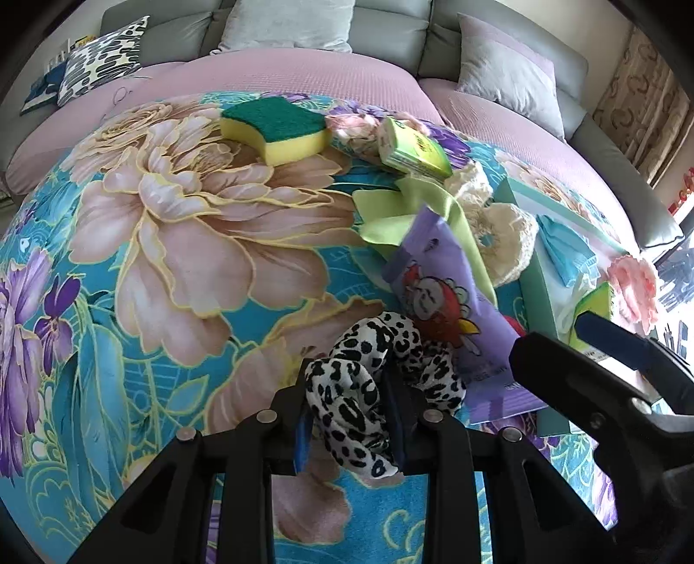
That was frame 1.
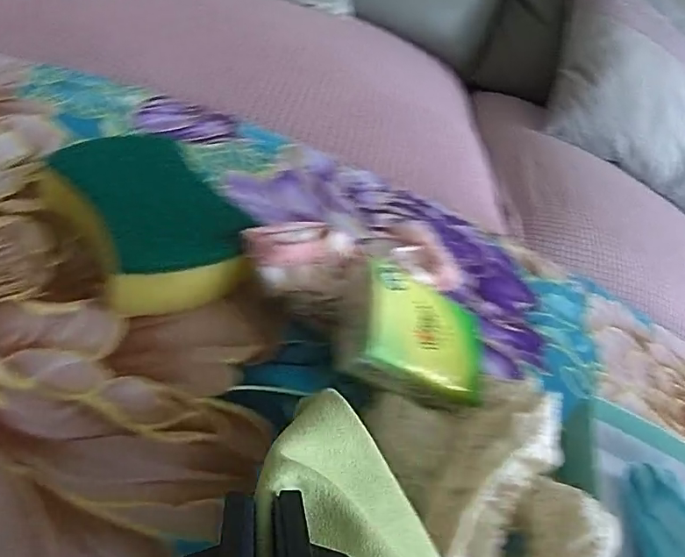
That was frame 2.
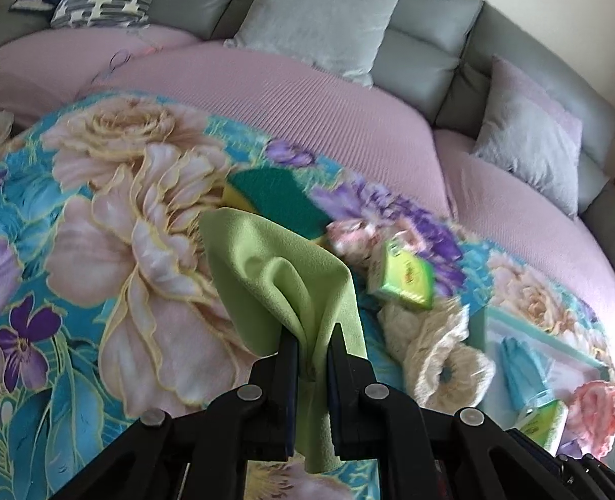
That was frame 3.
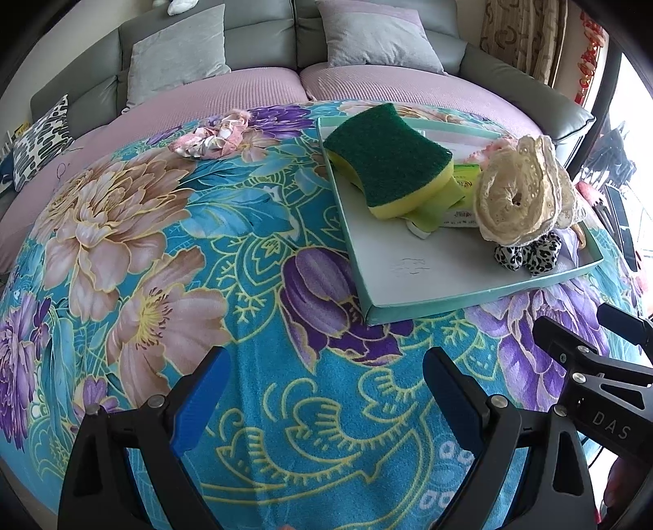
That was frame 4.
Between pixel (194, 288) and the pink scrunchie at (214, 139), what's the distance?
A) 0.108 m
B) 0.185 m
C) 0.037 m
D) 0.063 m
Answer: B
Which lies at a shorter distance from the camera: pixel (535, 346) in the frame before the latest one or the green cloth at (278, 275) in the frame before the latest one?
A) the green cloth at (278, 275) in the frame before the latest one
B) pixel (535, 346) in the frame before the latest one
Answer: A
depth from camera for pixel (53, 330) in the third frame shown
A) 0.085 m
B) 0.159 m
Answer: B
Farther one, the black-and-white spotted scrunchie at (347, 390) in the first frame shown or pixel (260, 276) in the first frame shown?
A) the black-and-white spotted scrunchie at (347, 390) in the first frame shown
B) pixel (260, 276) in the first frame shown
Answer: B
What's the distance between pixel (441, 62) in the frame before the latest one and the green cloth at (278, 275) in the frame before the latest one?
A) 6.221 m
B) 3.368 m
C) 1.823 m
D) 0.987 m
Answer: D
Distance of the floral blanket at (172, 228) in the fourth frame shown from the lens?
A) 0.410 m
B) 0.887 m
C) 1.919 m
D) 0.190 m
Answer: D
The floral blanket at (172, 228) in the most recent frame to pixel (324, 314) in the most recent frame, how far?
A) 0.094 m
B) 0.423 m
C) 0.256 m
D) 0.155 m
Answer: D
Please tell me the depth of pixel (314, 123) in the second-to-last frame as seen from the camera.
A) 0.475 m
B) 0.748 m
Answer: A
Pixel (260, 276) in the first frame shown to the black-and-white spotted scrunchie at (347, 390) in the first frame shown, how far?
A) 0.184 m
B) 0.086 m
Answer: B
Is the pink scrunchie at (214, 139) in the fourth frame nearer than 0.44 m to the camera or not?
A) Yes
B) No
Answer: A
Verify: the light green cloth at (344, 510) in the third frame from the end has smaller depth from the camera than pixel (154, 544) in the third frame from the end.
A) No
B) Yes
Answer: B
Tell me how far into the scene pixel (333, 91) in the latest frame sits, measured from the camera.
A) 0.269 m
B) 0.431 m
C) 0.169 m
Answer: B
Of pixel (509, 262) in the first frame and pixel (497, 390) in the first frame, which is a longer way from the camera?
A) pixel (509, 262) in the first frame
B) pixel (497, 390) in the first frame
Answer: A
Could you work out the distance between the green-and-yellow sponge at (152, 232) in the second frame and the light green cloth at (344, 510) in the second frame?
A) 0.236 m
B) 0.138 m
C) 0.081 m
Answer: B
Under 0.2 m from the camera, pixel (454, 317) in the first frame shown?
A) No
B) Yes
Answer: B
